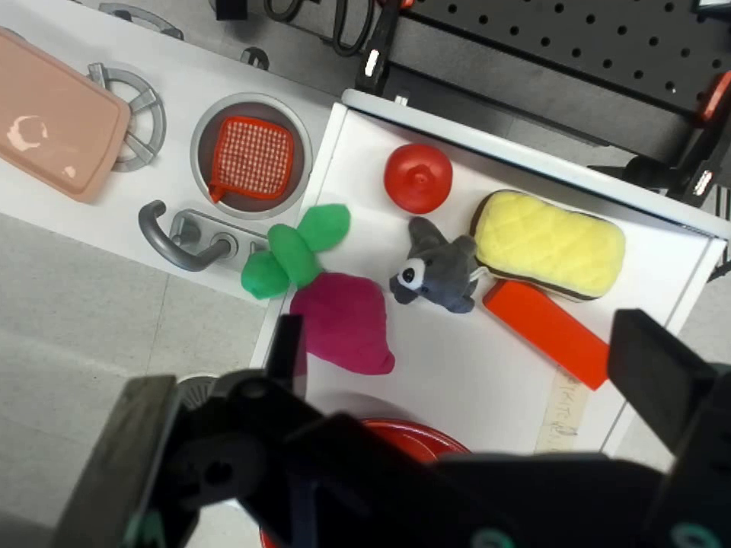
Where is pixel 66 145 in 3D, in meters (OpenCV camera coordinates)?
(-0.391, -0.168, 0.727)

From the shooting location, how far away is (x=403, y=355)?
38.4cm

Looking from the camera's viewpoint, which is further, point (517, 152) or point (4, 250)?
point (4, 250)

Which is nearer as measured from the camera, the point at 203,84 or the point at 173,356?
the point at 203,84

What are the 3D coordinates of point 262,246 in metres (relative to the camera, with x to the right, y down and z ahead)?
(-0.140, -0.037, 0.757)

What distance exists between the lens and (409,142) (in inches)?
13.76

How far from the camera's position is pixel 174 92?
72.6 centimetres

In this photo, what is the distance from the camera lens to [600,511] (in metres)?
0.08

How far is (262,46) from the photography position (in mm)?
1132

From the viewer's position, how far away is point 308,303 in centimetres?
34.2

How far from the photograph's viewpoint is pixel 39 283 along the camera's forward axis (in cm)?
129.6

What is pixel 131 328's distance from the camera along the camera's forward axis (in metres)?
1.31

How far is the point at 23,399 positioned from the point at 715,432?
1.59 metres

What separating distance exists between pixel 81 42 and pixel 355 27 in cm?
45.5

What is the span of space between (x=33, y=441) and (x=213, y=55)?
3.846 ft

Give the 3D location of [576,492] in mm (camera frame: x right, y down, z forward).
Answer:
(33, 34, 88)

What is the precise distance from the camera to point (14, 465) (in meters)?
1.41

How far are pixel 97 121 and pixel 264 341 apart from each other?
497 mm

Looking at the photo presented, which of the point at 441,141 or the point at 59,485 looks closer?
the point at 441,141

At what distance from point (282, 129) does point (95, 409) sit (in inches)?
38.44

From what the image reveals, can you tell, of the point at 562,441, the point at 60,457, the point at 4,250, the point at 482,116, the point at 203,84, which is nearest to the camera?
the point at 562,441

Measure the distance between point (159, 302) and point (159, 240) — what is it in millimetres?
734

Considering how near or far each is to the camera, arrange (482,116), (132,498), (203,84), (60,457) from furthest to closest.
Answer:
1. (60,457)
2. (203,84)
3. (482,116)
4. (132,498)
